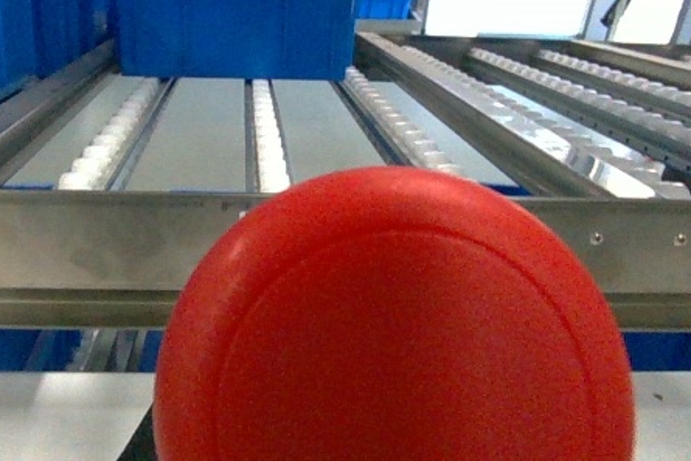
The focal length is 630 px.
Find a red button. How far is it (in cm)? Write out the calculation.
Location: (396, 367)
Edge pixels: (159, 355), (626, 355)
Size in the image = 626 - 159 = 467 px
Actual size ≈ 5.1 cm
Depth = focal length · actual size / size in the image = 630 · 5.1 / 467 = 6.9 cm
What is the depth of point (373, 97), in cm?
81.3
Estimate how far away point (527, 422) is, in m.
0.063
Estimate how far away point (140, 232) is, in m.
0.393
